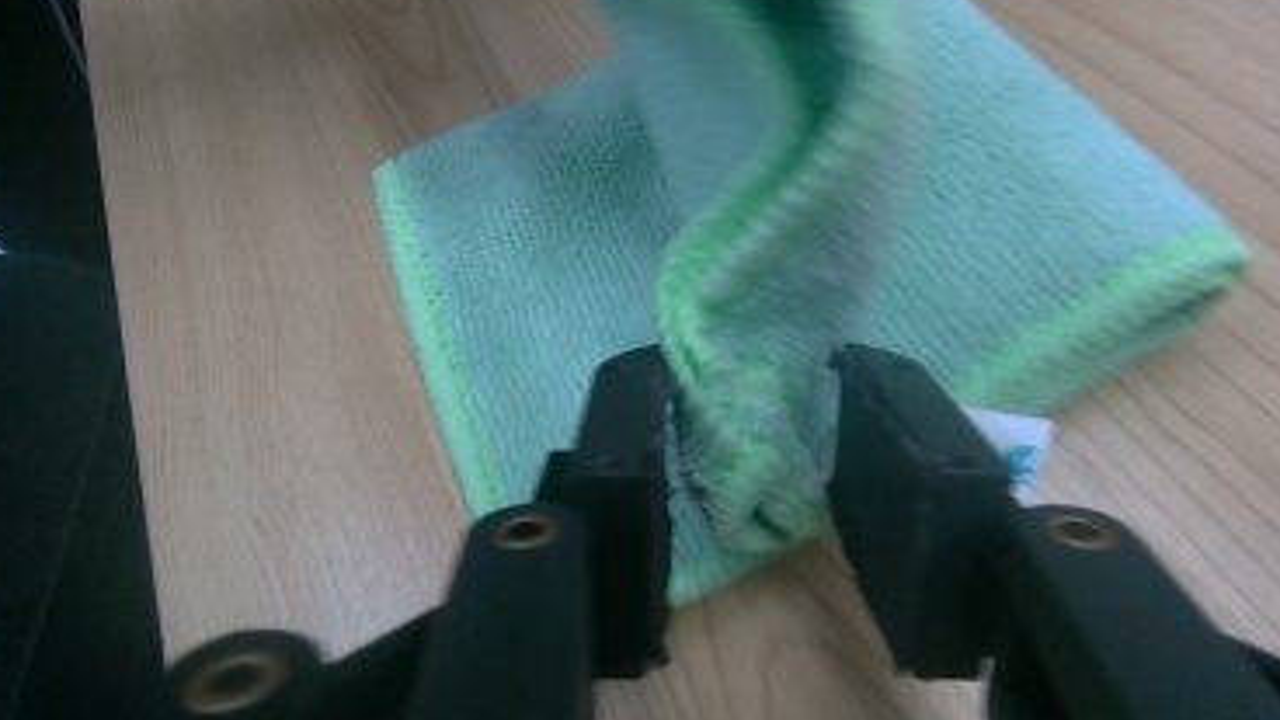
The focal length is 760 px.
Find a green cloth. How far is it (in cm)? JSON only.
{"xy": [826, 175], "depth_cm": 9.4}
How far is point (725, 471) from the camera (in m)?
0.095
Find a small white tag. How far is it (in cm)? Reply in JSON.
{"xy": [1017, 433], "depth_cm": 10.8}
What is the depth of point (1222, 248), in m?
0.123
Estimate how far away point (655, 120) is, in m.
0.148
